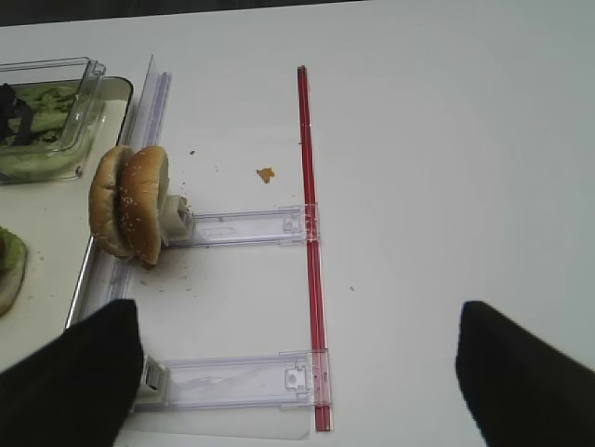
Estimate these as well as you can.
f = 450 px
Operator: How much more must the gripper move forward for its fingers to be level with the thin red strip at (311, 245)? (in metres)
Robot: roughly 0.256m
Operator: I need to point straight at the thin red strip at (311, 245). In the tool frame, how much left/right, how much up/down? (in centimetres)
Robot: right 1.2cm, then down 10.0cm
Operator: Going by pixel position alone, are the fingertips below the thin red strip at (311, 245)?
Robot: yes
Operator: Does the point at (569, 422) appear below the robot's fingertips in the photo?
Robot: yes
